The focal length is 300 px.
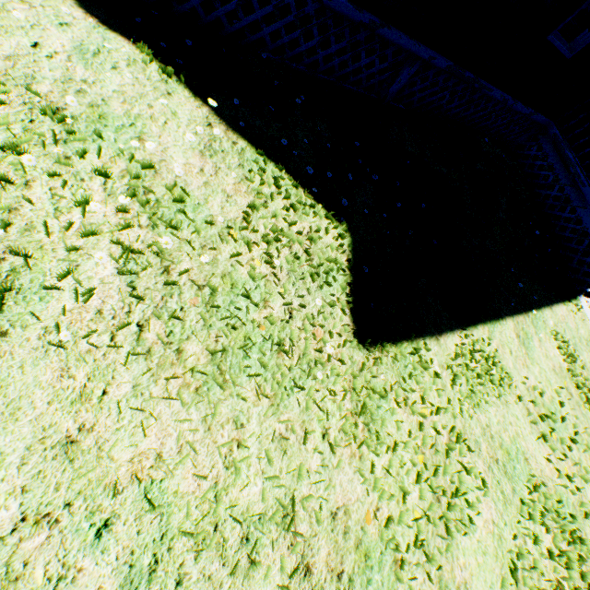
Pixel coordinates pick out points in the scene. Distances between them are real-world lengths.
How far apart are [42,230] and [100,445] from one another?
1460 millimetres

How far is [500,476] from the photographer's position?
3.48m

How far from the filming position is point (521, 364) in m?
4.87

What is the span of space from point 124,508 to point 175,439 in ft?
1.41

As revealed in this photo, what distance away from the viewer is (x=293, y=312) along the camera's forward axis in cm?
276

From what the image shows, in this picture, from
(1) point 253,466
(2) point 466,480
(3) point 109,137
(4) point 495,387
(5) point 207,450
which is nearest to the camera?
(5) point 207,450

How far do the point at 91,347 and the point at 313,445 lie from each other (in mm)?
1816

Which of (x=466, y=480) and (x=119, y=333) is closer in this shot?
(x=119, y=333)

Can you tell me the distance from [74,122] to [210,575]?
3397 mm

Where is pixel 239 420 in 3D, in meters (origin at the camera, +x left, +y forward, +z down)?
(0.42, 2.22, 0.95)

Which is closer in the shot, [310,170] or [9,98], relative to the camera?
[9,98]

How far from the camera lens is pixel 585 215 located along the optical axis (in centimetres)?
689

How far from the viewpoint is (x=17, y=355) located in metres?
1.74

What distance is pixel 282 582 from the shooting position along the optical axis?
203 cm

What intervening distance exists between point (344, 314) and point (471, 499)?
2302 millimetres

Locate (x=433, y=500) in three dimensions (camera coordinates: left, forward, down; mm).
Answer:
(-1340, 2850, 1981)

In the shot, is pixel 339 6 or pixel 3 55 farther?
pixel 339 6

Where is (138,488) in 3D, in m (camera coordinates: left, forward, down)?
(0.96, 1.81, 1.19)

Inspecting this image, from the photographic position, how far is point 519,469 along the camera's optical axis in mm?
3664

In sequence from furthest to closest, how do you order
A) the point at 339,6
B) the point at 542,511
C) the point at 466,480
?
the point at 339,6
the point at 542,511
the point at 466,480

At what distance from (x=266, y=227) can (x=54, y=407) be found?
2.05 m

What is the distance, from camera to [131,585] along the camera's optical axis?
5.47 feet

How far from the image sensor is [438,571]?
8.57ft
